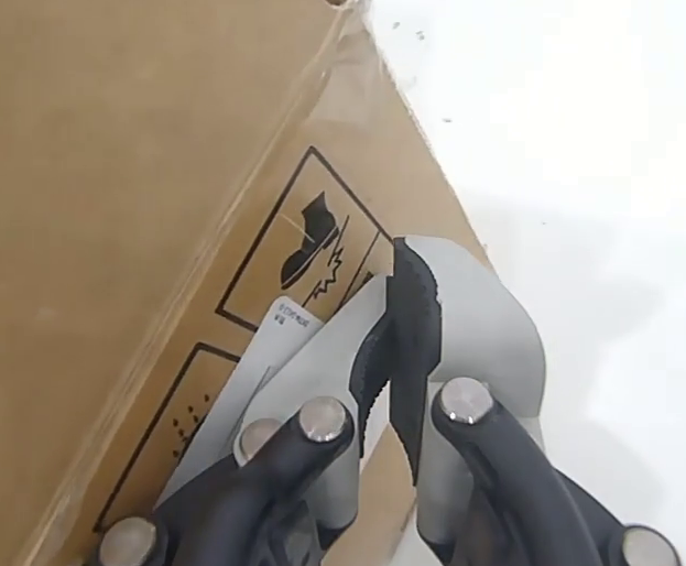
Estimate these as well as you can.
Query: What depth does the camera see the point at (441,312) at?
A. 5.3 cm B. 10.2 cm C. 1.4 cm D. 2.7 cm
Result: B.
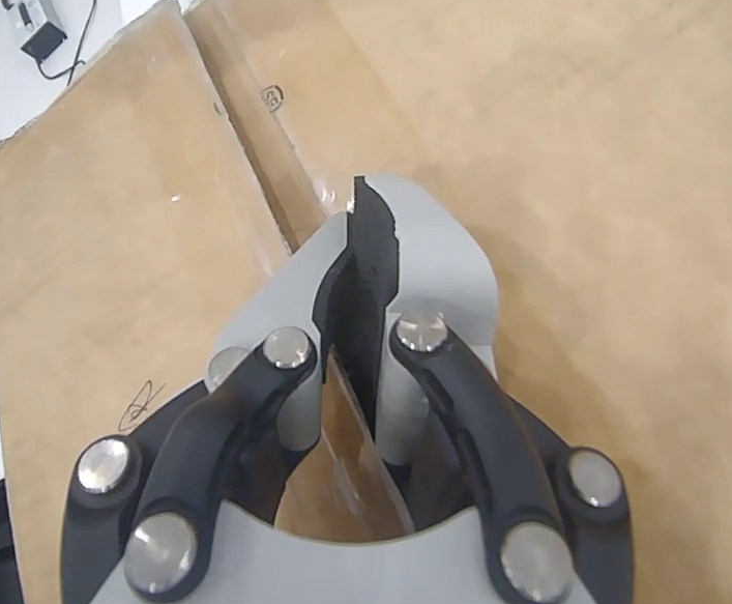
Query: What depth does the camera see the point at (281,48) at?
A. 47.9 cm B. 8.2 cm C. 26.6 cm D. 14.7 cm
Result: D.
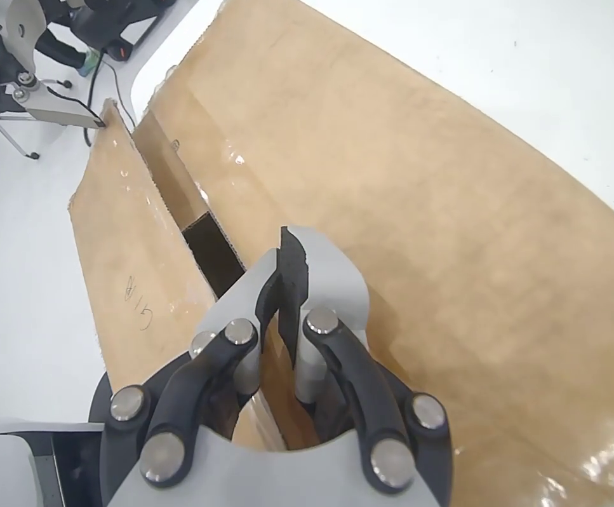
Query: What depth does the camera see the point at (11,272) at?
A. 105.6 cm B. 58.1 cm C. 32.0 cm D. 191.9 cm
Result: D.
